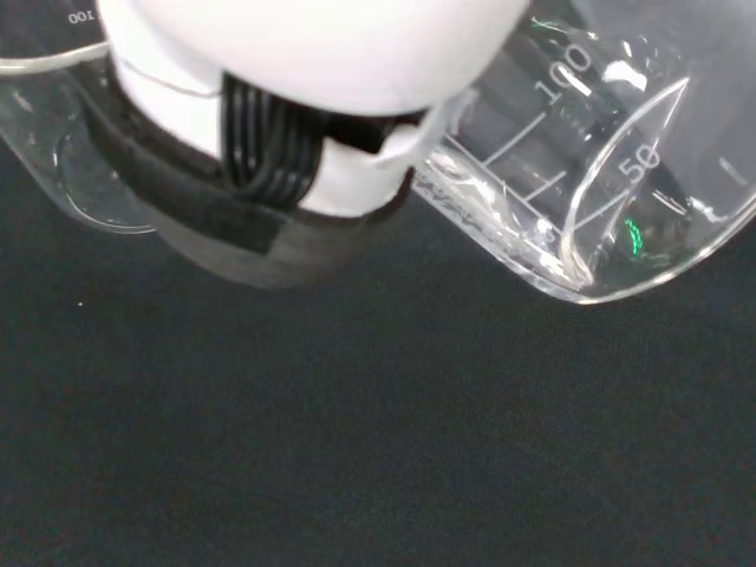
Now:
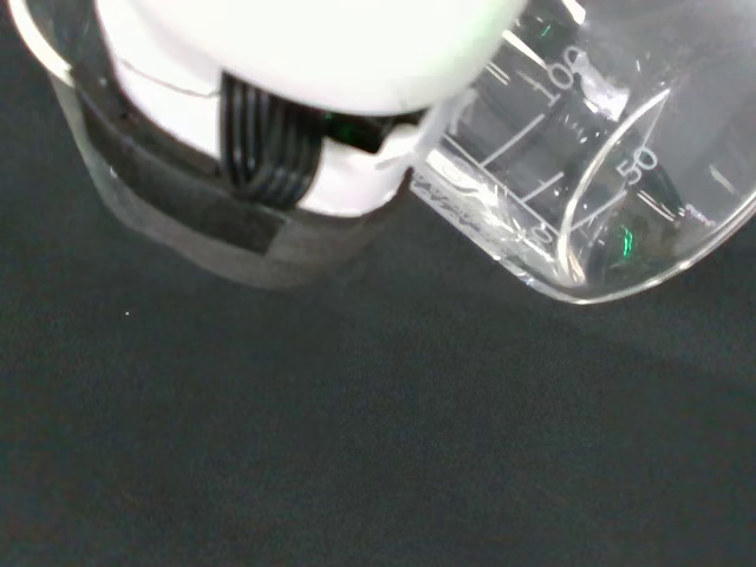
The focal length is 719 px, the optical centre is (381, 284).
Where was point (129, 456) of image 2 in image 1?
[85, 446]
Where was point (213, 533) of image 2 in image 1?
[174, 516]
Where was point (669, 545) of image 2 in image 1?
[663, 496]
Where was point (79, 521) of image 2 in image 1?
[39, 513]
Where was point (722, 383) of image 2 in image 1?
[710, 322]
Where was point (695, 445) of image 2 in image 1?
[684, 390]
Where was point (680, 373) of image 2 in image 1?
[663, 316]
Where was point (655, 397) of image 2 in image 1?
[636, 343]
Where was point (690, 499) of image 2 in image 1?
[683, 446]
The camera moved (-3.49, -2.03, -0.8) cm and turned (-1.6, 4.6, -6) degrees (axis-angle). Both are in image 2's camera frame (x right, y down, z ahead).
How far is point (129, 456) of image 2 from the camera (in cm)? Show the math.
In image 1: (85, 446)
Lens distortion: small
Without the rotation = (85, 446) rotated by (1.6, -4.6, 6) degrees = (2, 395)
Parallax in x = 2 − 129 = -127 px
Pixels from centre = 2 − 381 = -379 px
Depth = (focal length × move right − pixels from centre × move ahead) / parallax = (719 × (-3.49) − (-379) × (-0.8)) / (-127) = (-2509.31 − 303.2) / (-127) = -2812.51 / (-127) = 22.1 cm
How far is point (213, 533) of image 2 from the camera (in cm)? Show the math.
In image 1: (174, 516)
Lens distortion: small
Without the rotation = (174, 516) rotated by (1.6, -4.6, 6) degrees = (89, 474)
Parallax in x = 89 − 213 = -124 px
Pixels from centre = 89 − 381 = -292 px
Depth = (focal length × move right − pixels from centre × move ahead) / parallax = (719 × (-3.49) − (-292) × (-0.8)) / (-124) = (-2509.31 − 233.6) / (-124) = -2742.91 / (-124) = 22.1 cm
